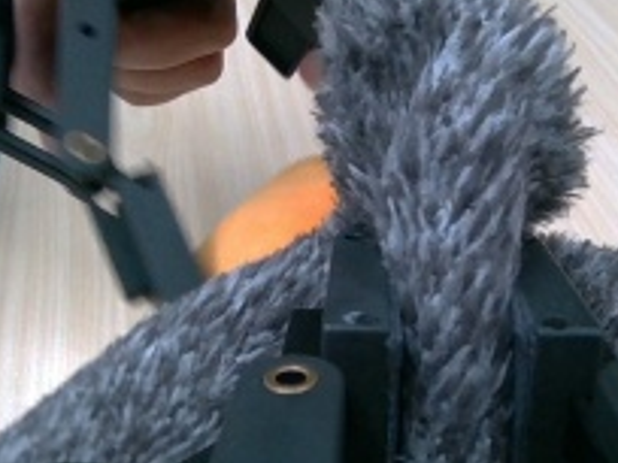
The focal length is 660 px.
Pixel [207, 22] is more remote from the camera than pixel [104, 155] by three inches.
When pixel [395, 86] and pixel [77, 119] are compared by camera distance, the farther is pixel [77, 119].
The depth of pixel [95, 352] is ten inches.
In this image, the depth of pixel [461, 19] is roughly three inches.
Pixel [510, 231] appears at a camera distance of three inches.
Pixel [510, 231] lies at a distance from pixel [77, 119] of about three inches.
The estimated distance from pixel [461, 19] to pixel [207, 22] is five inches.
